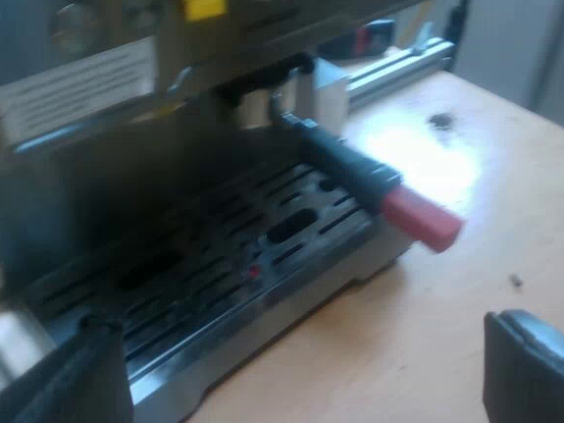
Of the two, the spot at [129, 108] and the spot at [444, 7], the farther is the spot at [444, 7].
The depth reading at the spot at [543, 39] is 53 inches.
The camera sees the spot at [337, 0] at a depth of 13 inches.
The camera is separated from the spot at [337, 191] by 20 inches.
